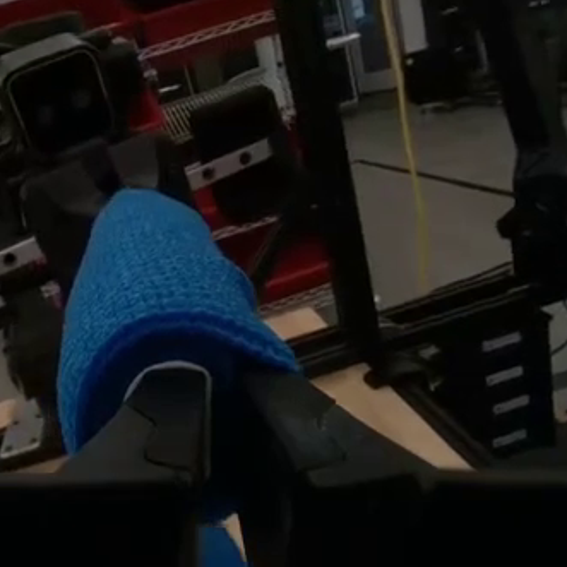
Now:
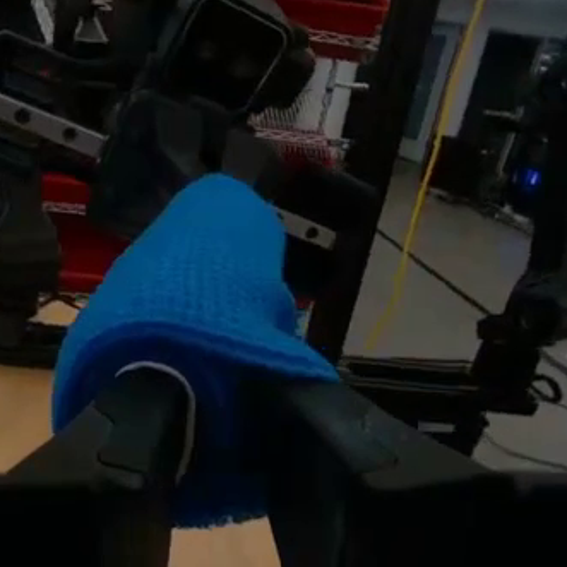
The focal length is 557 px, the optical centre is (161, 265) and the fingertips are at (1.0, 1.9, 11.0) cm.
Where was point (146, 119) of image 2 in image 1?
[45, 200]
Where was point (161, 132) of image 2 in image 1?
[60, 199]
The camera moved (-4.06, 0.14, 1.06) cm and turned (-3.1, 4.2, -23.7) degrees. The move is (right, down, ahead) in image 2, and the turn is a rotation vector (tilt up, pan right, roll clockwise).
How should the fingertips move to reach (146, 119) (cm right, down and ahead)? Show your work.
Match in image 1: (45, 200)
Lens distortion: small
Without the rotation = (45, 200) rotated by (3.1, -4.2, 23.7) degrees = (45, 118)
Disparity in x = 45 - 146 = -101 px
Pixels from centre = 45 - 161 = -116 px
Depth = (focal length * move right - pixels from centre * move ahead) / disparity = (557 * (-4.06) - (-116) * 1.06) / (-101) = (-2261.42 - (-122.96)) / (-101) = -2138.46 / (-101) = 21.2 cm
Right of the camera = (x - centre x) * depth / focal length = (146 - 161) * 21.2 / 557 = -0.6 cm
Down from the camera = (y - centre y) * depth / focal length = (119 - 265) * 21.2 / 557 = -5.6 cm
From the fingertips = (right, down, depth) - fingertips = (-0.6, -5.6, 21.2) - (1.0, 1.9, 11.0) = (-1.6, -7.5, 10.2) cm
Between the fingers? no
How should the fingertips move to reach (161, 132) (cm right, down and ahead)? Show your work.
Match in image 1: (60, 199)
Lens distortion: small
Without the rotation = (60, 199) rotated by (3.1, -4.2, 23.7) degrees = (60, 123)
Disparity in x = 60 - 161 = -101 px
Pixels from centre = 60 - 161 = -101 px
Depth = (focal length * move right - pixels from centre * move ahead) / disparity = (557 * (-4.06) - (-101) * 1.06) / (-101) = (-2261.42 - (-107.06)) / (-101) = -2154.36 / (-101) = 21.3 cm
Right of the camera = (x - centre x) * depth / focal length = (161 - 161) * 21.3 / 557 = 0.0 cm
Down from the camera = (y - centre y) * depth / focal length = (132 - 265) * 21.3 / 557 = -5.1 cm
From the fingertips = (right, down, depth) - fingertips = (0.0, -5.1, 21.3) - (1.0, 1.9, 11.0) = (-1.0, -7.0, 10.3) cm
Between the fingers? no
